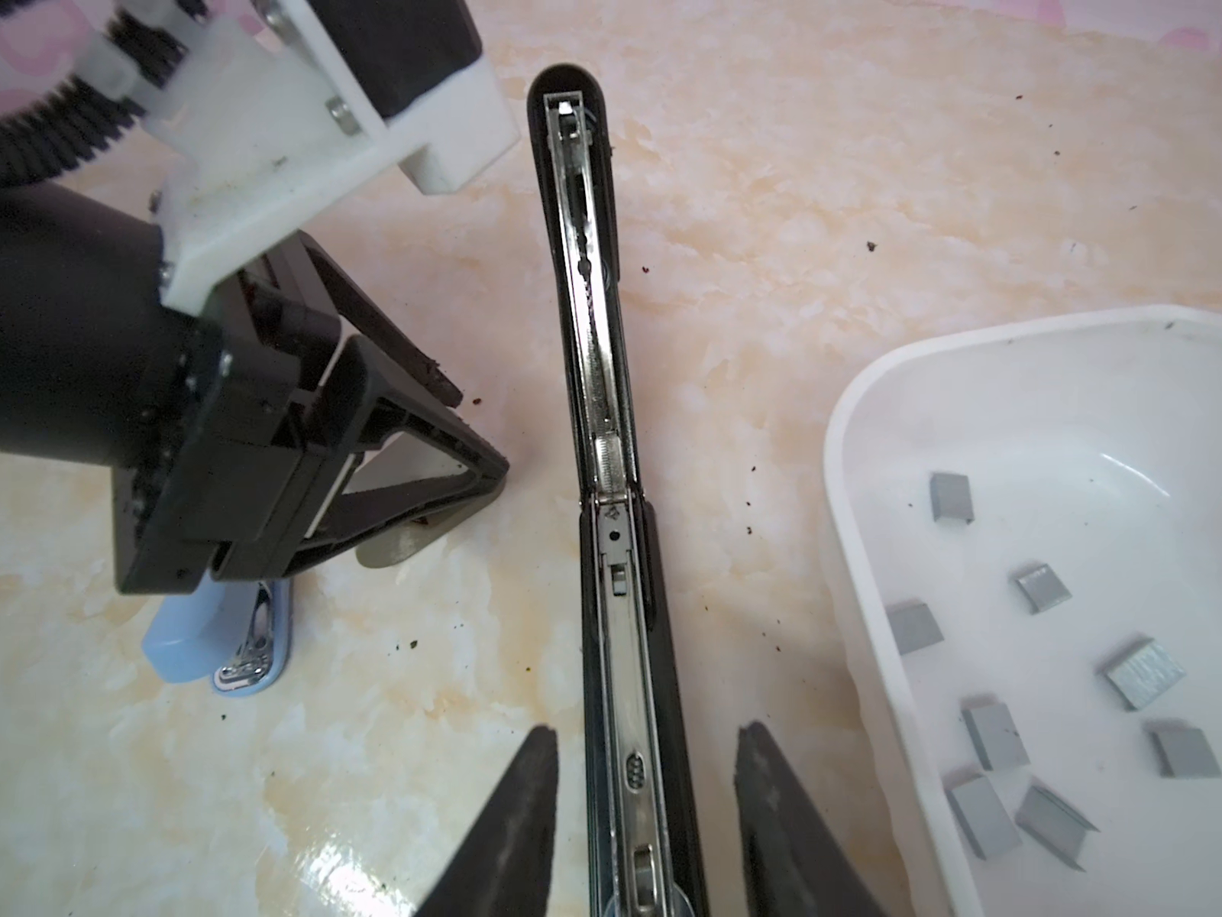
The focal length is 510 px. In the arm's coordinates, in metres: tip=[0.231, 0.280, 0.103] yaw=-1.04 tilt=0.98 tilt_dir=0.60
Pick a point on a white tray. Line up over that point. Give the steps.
White tray: pixel (1163, 444)
Going straight down, the gripper lands at: (658, 758)
Gap right in the picture ≈ 0.191 m
Gap up in the picture ≈ 0.096 m
Picture right, in the arm's axes = (cos(yaw), sin(yaw)) = (cos(-1.04), sin(-1.04)) = (0.506, -0.862)
Picture up, in the arm's axes = (-sin(yaw), cos(yaw)) = (0.862, 0.506)
Move = gap right × picture right + gap up × picture up = 0.191 × (0.506, -0.862) + 0.096 × (0.862, 0.506) = (0.179, -0.116) m
New position = tip + move = (0.231, 0.280) + (0.179, -0.116) = (0.410, 0.164) m
Distance to move = √(0.179² + (-0.116)²) = 0.213 m
Lined up before the move (within 0.02 m)? 0.213 ≥ 0.02, so no
